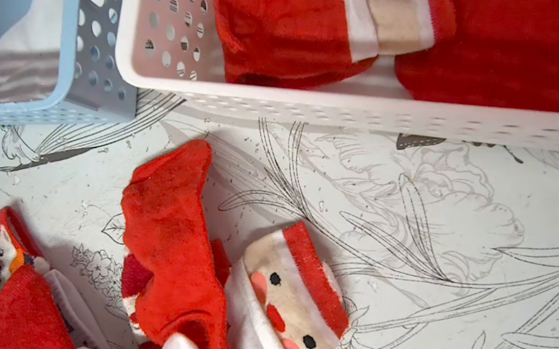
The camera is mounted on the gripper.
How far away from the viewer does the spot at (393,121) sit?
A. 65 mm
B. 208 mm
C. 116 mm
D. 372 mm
B
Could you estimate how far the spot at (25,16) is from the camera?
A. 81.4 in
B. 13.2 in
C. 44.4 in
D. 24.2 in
B
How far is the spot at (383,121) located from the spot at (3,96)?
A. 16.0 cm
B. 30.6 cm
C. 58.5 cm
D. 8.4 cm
B
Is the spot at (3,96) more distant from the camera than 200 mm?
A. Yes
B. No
A
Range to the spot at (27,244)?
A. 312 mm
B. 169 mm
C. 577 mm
A
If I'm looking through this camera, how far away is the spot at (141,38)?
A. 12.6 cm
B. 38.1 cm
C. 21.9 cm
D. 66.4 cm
C
